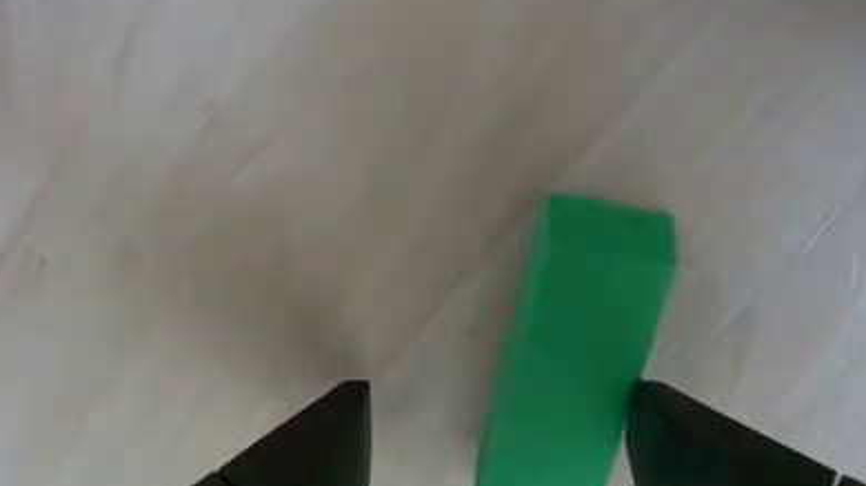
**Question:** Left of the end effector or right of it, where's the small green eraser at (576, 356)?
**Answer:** Right!

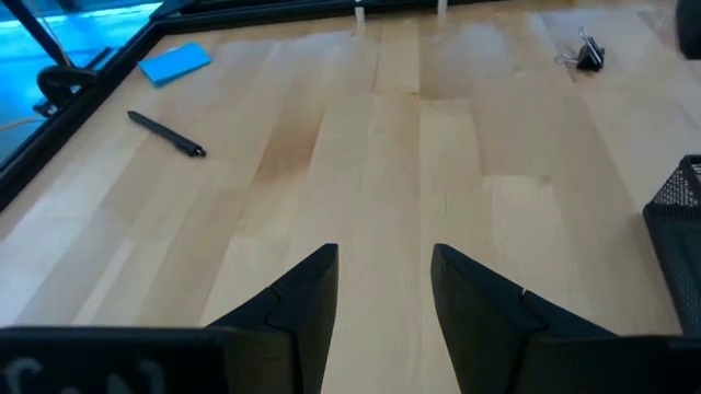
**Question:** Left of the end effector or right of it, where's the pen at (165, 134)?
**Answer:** Left!

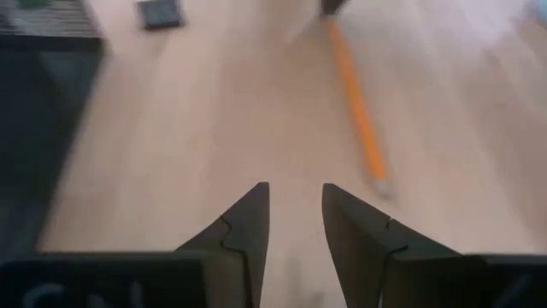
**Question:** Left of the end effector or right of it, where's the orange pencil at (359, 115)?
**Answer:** Right!

